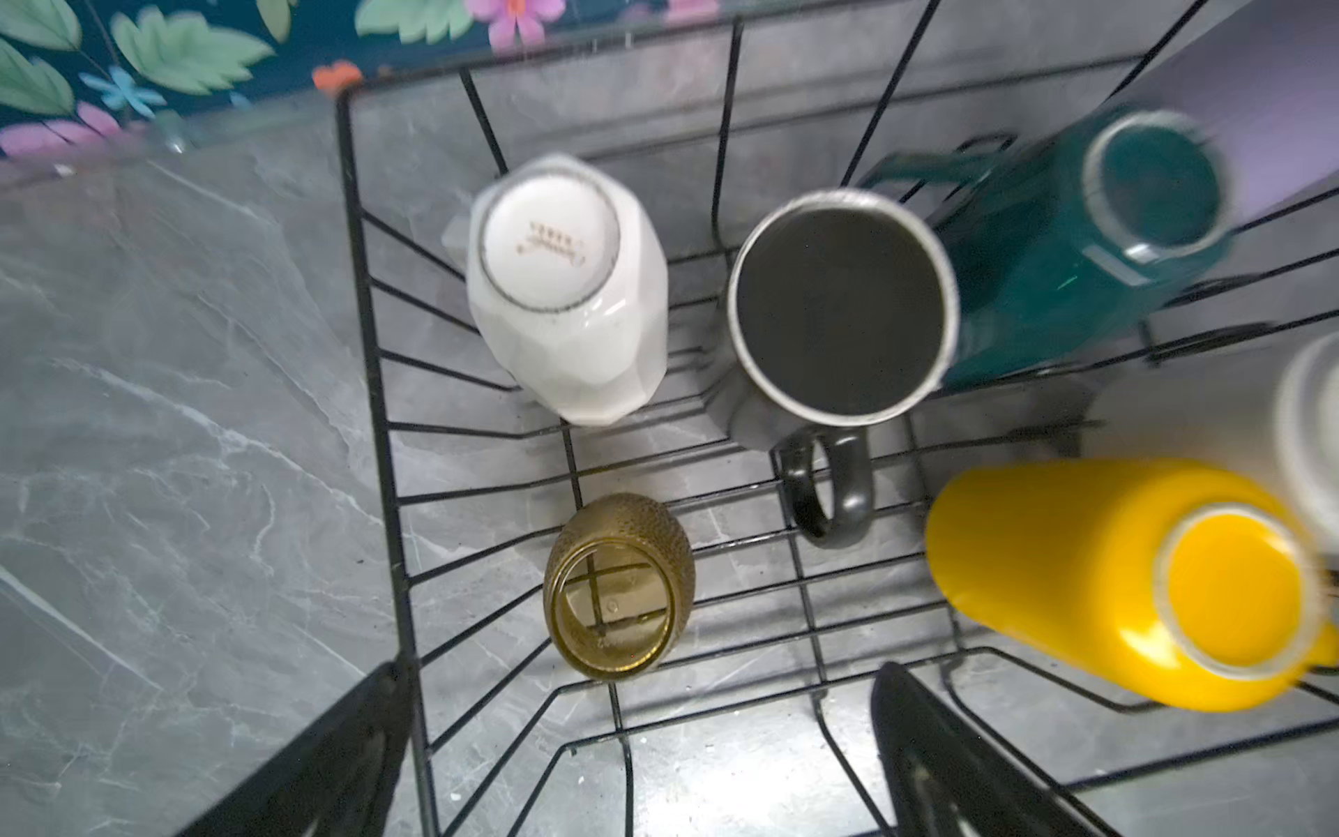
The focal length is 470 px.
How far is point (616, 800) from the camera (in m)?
0.257
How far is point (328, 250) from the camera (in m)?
0.294
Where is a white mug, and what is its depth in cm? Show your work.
Pixel: (565, 274)
Endpoints: (486, 341), (658, 241)
Apparent size = √((658 - 486)² + (341 - 241)²) = 199 px
True size ≈ 6.6 cm
Distance = focal length × true size / apparent size = 470 × 6.6 / 199 = 15.6 cm
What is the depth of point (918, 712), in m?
0.078
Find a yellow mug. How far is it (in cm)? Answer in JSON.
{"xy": [1146, 568], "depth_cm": 14.9}
